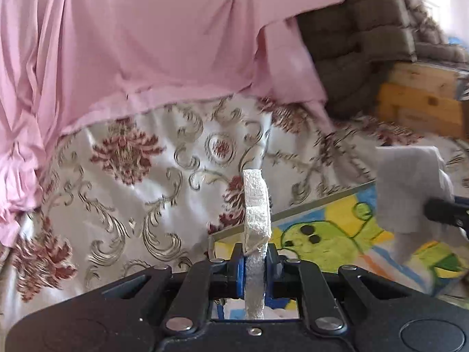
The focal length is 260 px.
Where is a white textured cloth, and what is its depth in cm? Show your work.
Position in the image: (256, 197)
Edges: (243, 244), (267, 244)
Apparent size = 267 - 243 = 24 px
Physical size: about 1.1 cm
Distance from the camera = focal length * physical size / apparent size = 260 * 1.1 / 24 = 11.9 cm
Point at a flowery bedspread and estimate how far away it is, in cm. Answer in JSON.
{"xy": [136, 192], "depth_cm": 40.5}
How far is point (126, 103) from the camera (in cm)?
51.6
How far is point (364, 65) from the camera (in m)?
0.562
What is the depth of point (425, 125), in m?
0.515
